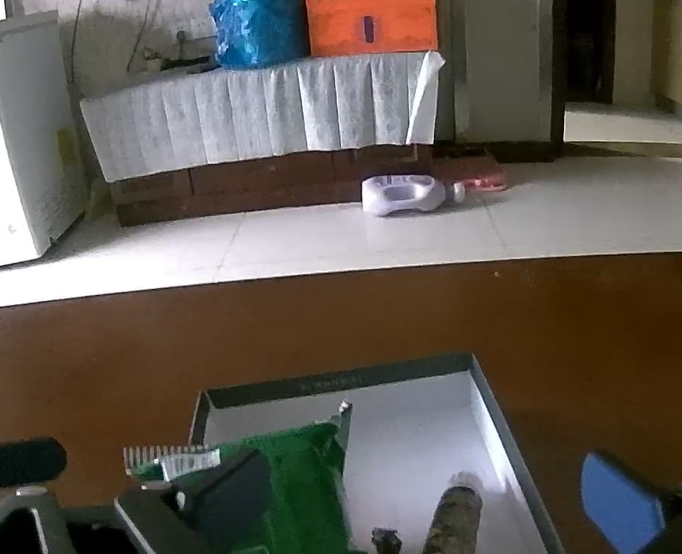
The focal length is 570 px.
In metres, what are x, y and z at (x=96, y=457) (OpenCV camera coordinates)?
(-0.182, 0.126, 0.374)

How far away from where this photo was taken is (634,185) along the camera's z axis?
1.93 m

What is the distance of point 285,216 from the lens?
6.312ft

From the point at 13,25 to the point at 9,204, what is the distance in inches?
25.24

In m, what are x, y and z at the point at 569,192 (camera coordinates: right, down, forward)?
(0.805, -0.311, 1.899)

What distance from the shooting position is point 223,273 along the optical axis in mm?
1614

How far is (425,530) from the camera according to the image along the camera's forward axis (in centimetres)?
28.8

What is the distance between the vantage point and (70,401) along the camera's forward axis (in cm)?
43.3

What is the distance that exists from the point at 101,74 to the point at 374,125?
1.26m

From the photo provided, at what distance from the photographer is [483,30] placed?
6.561ft

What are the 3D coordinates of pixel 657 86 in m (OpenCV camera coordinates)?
(1.922, -1.236, 3.004)

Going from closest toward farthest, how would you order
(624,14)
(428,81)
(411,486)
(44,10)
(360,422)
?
(411,486), (360,422), (428,81), (44,10), (624,14)

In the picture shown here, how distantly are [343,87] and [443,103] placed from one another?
554mm

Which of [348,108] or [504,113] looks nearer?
[348,108]

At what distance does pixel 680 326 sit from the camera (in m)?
0.42

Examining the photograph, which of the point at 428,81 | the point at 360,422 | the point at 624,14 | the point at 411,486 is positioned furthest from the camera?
the point at 624,14

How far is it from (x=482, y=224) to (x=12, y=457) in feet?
5.35

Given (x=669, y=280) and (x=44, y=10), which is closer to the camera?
(x=669, y=280)

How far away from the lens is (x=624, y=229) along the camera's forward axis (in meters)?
1.62

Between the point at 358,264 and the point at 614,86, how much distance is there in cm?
257.1

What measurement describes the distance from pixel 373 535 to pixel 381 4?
168.1cm

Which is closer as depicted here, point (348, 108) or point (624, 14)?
point (348, 108)

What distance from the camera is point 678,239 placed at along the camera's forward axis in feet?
5.03
